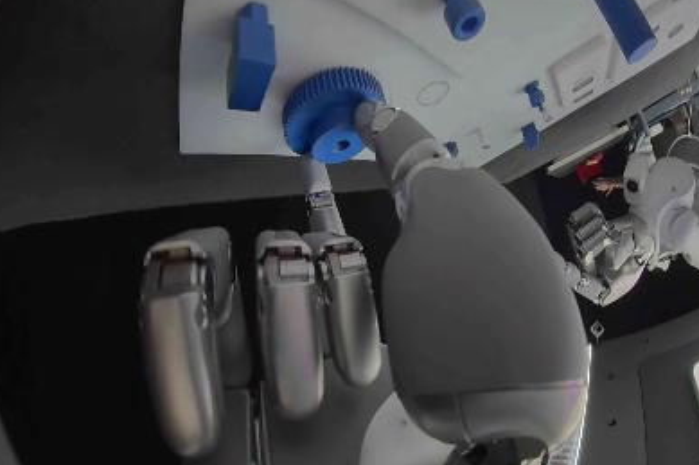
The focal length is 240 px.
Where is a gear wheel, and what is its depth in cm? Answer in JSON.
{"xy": [333, 112], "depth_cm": 12.4}
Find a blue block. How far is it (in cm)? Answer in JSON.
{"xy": [254, 54], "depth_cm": 6.0}
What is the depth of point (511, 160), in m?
0.450
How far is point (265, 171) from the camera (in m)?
0.182
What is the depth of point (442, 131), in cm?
21.4
